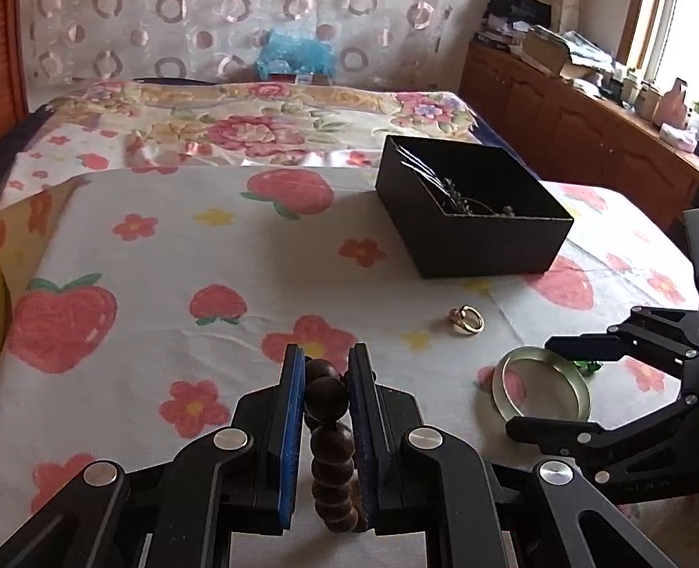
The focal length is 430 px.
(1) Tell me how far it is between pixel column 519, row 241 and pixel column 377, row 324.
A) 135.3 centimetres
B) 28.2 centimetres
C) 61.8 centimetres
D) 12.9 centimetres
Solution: D
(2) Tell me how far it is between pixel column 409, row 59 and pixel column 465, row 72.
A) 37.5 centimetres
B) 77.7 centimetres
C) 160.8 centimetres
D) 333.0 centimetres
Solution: A
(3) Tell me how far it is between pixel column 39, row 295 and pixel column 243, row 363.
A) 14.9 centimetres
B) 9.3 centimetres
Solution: A
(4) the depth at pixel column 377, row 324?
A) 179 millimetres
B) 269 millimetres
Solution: B
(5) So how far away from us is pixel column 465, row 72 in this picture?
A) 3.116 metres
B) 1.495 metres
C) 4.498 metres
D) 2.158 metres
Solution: D
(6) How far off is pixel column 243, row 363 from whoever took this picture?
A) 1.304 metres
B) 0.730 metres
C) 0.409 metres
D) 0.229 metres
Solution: D
